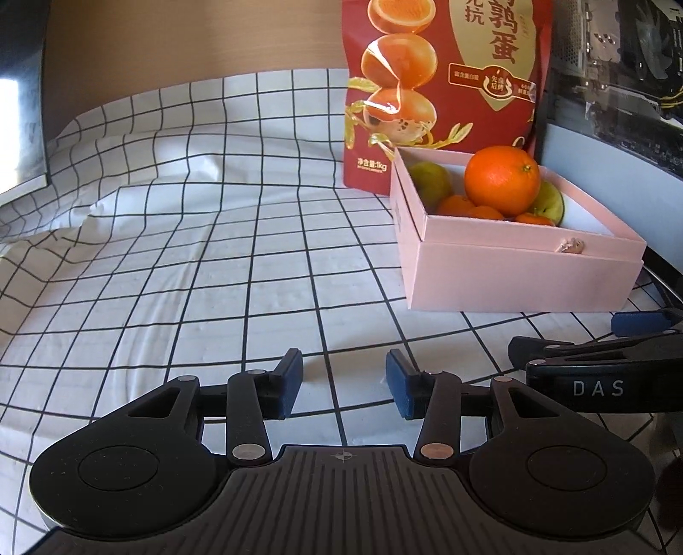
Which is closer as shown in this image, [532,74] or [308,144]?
[532,74]

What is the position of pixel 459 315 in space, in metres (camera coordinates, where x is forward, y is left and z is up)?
(0.201, -0.077, -0.022)

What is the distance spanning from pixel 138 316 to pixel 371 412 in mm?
175

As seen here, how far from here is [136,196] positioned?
1.031 ft

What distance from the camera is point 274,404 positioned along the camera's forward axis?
0.098 meters

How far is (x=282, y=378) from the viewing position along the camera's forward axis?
0.107 meters

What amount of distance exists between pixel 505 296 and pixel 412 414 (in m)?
0.129

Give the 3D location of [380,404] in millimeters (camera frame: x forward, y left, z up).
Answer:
(150, -19, -60)

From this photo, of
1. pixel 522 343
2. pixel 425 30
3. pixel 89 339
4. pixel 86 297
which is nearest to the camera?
pixel 522 343

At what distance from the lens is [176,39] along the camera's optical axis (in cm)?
29.3

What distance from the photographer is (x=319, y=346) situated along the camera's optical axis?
0.598ft

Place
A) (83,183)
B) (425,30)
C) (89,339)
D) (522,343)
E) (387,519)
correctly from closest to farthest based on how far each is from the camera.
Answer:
(387,519) → (522,343) → (89,339) → (425,30) → (83,183)

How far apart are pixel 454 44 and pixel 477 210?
201 mm

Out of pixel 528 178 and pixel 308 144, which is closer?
pixel 528 178

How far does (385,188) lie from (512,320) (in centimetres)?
23.6

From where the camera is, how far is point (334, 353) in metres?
0.177

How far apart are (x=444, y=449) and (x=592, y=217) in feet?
0.976

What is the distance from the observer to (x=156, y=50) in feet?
0.964

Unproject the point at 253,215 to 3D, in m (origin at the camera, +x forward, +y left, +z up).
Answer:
(0.334, 0.096, 0.072)

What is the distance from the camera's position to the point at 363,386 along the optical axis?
159 mm

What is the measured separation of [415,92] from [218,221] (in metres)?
0.258

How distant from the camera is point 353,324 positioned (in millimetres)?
197

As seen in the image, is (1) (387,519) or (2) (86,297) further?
(2) (86,297)
